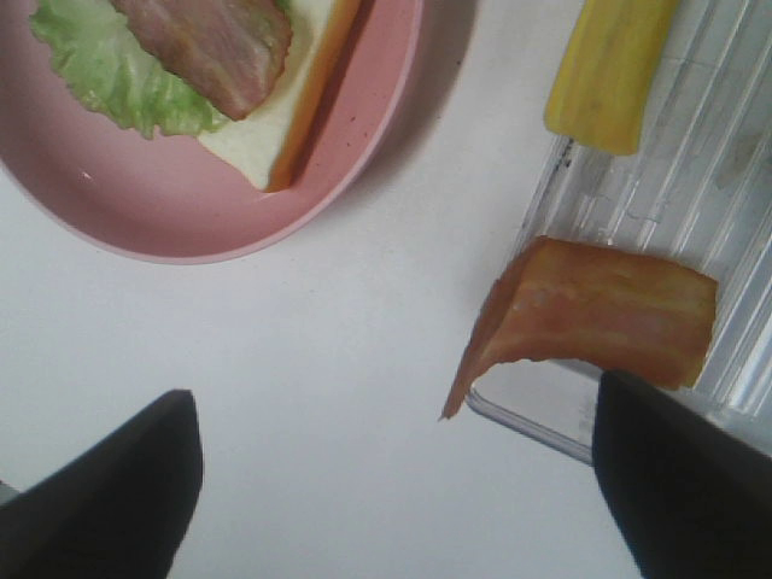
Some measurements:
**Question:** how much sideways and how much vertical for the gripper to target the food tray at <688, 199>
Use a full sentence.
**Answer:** Move 4.1 inches right and 0.8 inches up to align with the food tray at <688, 199>.

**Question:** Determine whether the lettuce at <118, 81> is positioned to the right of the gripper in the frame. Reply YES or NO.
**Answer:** NO

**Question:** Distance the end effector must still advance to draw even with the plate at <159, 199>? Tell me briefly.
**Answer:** 6.2 inches.

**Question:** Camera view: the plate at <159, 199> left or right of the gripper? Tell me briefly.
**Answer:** Pretty sure it's left.

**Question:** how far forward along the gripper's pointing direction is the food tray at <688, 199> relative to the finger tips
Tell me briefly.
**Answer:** Approximately 3.9 inches.

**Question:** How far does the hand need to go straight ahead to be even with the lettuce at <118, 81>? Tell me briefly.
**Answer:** 5.6 inches from the fingertips.

